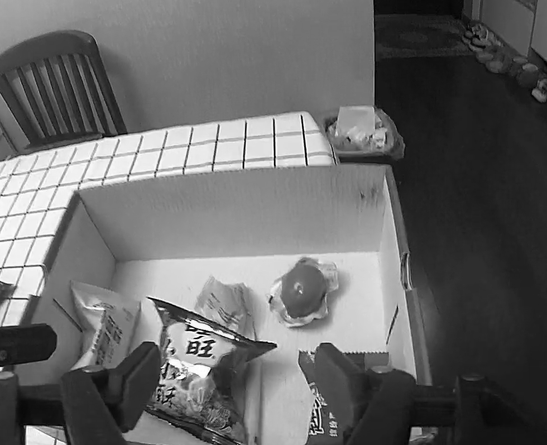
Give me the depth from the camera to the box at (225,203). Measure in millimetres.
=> 357 mm from the camera.
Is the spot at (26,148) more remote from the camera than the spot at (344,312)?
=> Yes
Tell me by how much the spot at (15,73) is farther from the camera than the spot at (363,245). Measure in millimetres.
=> 698 mm more distance.
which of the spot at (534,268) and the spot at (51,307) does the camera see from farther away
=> It would be the spot at (534,268).
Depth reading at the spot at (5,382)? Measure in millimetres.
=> About 73 mm from the camera.
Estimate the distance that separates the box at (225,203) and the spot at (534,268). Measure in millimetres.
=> Just about 1249 mm.
